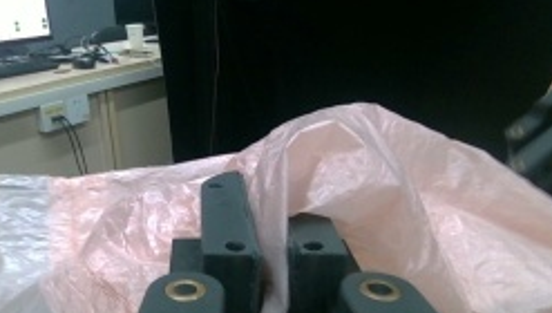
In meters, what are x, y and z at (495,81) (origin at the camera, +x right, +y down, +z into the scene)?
(0.495, -0.169, 1.211)

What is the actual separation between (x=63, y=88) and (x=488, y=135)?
1.174 meters

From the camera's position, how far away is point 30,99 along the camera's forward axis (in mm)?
1335

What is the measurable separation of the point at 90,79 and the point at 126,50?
1.389 ft

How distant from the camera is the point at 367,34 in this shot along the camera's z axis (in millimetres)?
1355

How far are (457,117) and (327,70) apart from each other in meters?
0.381

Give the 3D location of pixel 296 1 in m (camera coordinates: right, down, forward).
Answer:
(0.051, -0.446, 1.449)

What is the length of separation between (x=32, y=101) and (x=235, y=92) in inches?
24.63

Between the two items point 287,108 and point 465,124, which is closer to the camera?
point 465,124

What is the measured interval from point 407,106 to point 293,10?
43.1 cm

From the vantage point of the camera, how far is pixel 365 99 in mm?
1431

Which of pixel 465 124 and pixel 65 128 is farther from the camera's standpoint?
pixel 65 128

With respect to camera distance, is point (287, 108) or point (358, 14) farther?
point (287, 108)

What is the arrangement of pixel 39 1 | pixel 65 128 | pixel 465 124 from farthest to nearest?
pixel 39 1 → pixel 65 128 → pixel 465 124

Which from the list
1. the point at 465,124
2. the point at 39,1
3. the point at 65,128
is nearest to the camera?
the point at 465,124

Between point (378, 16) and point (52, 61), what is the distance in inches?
42.96

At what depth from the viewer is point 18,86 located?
1.352 m

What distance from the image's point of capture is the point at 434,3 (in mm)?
1229

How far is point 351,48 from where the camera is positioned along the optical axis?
1.395 metres

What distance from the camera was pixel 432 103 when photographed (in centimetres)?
131.8

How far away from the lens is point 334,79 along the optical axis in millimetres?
1466

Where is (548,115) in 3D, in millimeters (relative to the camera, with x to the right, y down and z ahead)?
(128, -19, 253)

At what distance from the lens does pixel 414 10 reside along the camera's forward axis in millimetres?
1261
